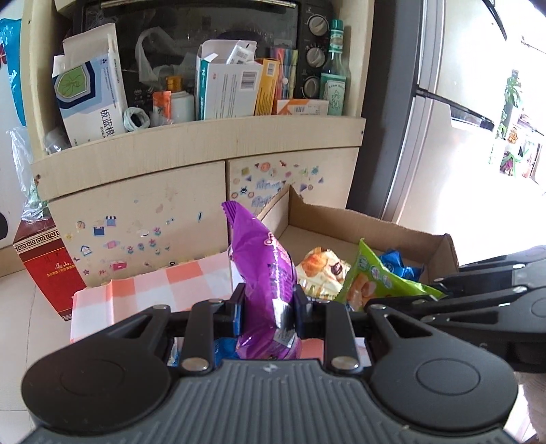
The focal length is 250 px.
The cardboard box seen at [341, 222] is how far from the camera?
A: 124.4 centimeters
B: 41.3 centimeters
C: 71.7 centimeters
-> B
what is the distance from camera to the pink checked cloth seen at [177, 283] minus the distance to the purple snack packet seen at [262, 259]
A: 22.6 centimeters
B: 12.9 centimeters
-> A
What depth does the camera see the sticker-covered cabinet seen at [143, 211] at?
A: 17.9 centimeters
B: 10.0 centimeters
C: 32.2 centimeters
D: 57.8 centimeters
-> C
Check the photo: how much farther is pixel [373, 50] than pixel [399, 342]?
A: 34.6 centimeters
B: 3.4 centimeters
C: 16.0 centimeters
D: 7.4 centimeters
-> A
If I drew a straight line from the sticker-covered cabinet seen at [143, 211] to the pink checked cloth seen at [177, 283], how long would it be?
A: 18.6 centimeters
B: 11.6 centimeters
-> B
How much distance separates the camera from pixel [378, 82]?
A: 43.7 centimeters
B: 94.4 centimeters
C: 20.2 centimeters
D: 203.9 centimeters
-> A
